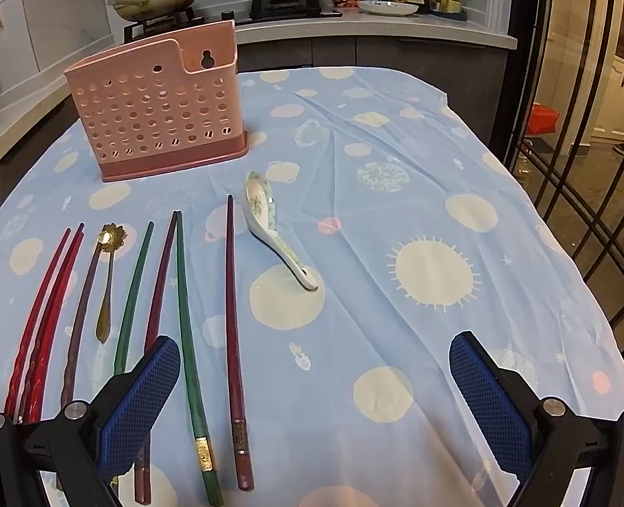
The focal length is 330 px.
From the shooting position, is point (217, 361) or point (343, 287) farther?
point (343, 287)

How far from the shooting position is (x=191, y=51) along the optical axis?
0.991ft

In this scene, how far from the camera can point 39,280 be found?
0.24 m

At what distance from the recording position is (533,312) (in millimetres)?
203

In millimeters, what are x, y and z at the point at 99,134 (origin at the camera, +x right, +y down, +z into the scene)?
(-235, -129, 298)

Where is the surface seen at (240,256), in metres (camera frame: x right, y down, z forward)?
(-0.054, 0.003, 0.250)

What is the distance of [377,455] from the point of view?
15.0 centimetres

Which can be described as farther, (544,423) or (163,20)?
(163,20)

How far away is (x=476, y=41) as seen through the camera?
0.75 m

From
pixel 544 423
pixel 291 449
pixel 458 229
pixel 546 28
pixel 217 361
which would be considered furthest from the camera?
pixel 546 28

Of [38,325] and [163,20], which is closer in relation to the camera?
[38,325]

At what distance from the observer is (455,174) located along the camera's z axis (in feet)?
1.04

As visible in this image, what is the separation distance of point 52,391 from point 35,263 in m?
0.15

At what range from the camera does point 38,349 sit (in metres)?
0.19

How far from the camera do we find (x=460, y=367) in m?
0.10

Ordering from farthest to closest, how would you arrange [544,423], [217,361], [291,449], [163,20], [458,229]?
1. [163,20]
2. [458,229]
3. [217,361]
4. [291,449]
5. [544,423]

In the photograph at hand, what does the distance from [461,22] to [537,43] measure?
28.6cm

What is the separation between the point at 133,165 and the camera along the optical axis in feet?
1.09

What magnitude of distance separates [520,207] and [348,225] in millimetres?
178

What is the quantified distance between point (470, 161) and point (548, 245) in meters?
0.14

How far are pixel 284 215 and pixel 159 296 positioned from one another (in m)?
0.12

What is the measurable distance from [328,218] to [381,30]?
2.451 feet

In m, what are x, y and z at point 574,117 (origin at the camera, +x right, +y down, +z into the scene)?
(0.835, -0.428, 0.751)
